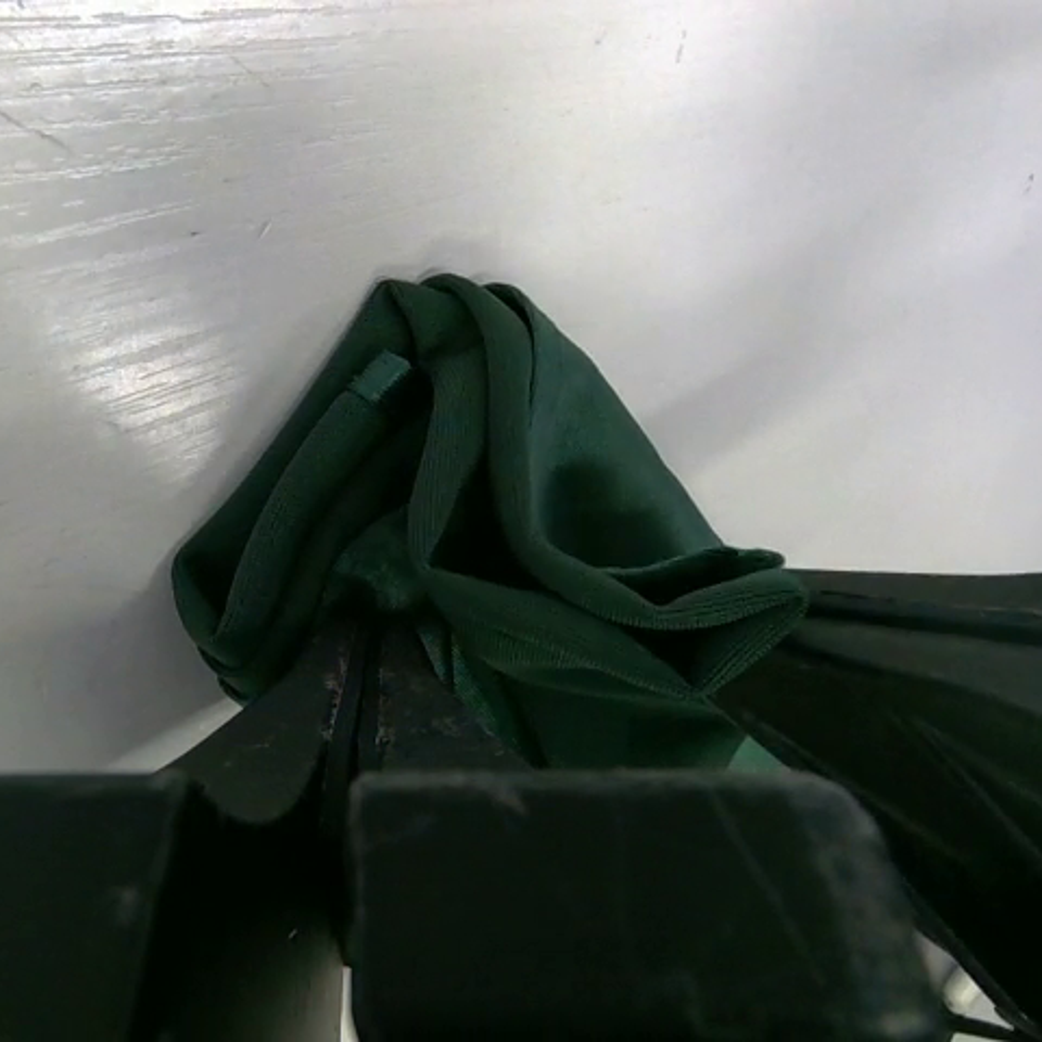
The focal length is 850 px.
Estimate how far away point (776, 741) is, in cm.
13.3
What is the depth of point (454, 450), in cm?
12.4
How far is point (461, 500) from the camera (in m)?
0.124
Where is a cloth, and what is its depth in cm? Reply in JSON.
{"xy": [459, 483], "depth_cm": 12.3}
